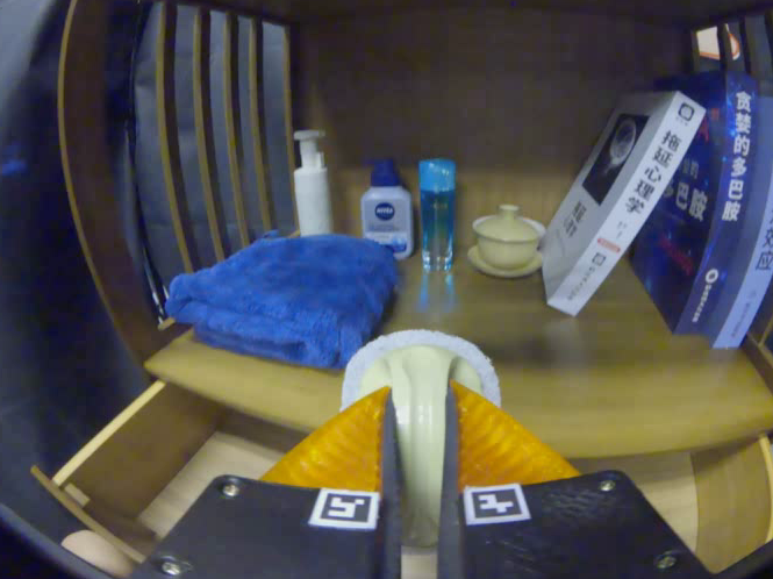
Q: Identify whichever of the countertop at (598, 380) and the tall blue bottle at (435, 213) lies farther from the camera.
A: The tall blue bottle.
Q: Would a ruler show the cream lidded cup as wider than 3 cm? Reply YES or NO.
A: YES.
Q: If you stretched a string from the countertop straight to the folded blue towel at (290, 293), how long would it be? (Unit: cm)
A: 24.6 cm.
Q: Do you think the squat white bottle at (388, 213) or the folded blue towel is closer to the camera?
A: The folded blue towel.
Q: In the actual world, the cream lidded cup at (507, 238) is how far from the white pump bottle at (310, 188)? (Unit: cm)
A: 23.4 cm.
